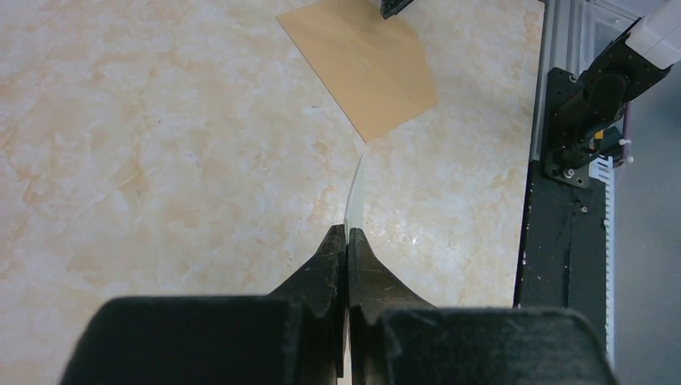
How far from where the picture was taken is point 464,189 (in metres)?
0.447

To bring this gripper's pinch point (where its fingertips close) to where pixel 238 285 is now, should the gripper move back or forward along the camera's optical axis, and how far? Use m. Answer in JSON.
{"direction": "forward", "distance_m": 0.204}

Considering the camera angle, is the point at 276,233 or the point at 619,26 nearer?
the point at 276,233

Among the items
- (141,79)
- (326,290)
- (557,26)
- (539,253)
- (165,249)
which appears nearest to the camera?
(326,290)

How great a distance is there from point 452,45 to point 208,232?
0.439 m

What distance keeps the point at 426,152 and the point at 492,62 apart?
0.209 metres

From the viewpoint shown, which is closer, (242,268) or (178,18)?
(242,268)

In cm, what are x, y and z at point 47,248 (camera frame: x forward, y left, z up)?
(32.8, 28.6, -5.3)

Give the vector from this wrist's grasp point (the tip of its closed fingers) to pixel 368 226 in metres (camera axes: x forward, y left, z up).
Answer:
(0.254, -0.025, -0.020)

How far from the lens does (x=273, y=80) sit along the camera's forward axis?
44.0 centimetres

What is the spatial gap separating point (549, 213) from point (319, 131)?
1.058ft

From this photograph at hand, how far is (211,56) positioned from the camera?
43.4cm

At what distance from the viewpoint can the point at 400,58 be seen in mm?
496

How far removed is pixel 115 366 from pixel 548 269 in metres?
0.492

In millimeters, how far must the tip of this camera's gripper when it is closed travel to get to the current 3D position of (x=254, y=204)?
256

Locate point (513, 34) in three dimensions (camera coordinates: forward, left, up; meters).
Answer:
(0.566, -0.275, 0.260)

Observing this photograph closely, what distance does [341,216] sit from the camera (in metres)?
0.401

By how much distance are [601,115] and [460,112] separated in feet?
0.557

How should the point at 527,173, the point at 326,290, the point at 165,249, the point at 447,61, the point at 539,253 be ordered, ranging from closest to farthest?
the point at 326,290
the point at 165,249
the point at 539,253
the point at 527,173
the point at 447,61

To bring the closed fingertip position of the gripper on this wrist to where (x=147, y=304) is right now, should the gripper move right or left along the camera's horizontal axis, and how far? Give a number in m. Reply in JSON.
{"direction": "left", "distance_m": 0.019}

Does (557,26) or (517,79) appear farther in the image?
(557,26)

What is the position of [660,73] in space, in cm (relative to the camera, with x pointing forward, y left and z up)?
(36.9, -33.8, 12.8)

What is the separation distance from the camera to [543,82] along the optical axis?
54.1 cm

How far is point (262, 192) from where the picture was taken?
39.0 cm

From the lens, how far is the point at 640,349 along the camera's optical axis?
418mm

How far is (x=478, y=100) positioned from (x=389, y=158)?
0.578ft

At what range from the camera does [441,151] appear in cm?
45.9
